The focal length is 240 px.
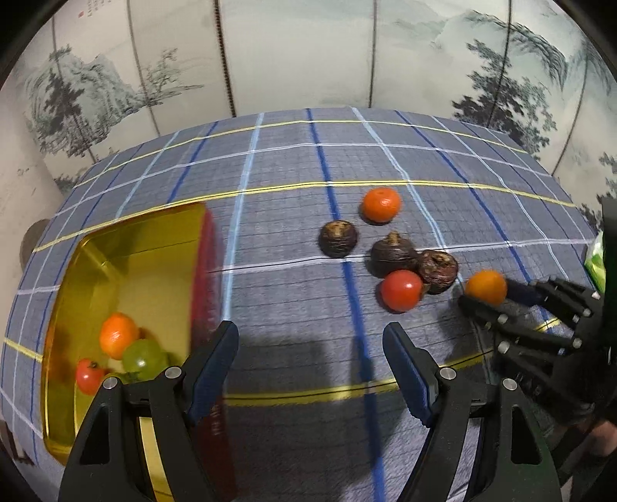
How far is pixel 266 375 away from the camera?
0.148m

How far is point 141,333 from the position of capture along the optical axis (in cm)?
16.3

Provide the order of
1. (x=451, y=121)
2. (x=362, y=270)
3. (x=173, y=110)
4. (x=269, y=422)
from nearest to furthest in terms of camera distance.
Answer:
(x=269, y=422), (x=362, y=270), (x=451, y=121), (x=173, y=110)

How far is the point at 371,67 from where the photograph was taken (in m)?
0.589

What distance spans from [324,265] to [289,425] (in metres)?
0.129

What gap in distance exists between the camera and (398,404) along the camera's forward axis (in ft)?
0.430

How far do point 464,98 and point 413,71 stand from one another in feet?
0.722

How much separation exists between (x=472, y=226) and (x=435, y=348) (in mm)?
159

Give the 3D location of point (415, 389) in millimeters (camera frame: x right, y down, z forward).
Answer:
(38, 46, 70)

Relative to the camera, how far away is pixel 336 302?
0.589ft

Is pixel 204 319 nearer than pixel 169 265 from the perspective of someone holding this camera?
Yes

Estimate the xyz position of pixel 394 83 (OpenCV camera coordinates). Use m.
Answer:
(0.300, -0.626, 0.623)

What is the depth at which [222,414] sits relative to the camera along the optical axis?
0.424 feet

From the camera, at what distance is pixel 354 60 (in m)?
0.572

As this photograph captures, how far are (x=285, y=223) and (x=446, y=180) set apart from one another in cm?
23.3

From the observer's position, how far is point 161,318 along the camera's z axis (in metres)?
0.173

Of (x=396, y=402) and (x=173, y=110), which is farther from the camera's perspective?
(x=173, y=110)
